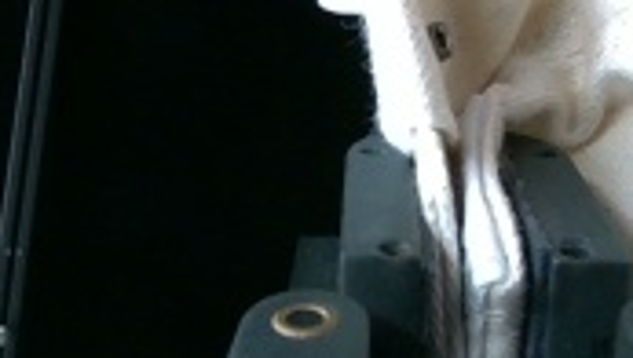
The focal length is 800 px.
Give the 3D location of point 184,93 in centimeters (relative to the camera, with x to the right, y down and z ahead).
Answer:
(-17.7, -11.8, 110.0)

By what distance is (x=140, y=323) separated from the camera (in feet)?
3.671

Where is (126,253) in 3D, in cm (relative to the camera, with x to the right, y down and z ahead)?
(-25.3, 10.0, 110.1)

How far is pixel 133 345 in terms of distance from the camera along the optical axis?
3.670 feet

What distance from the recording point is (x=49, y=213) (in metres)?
1.065

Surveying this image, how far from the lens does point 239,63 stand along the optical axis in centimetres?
111.9

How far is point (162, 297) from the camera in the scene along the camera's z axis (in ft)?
3.682

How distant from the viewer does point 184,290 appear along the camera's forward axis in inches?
44.52

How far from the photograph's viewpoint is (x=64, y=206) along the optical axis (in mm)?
1069

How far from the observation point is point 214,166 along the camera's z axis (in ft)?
3.688

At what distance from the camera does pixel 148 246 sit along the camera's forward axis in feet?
3.637
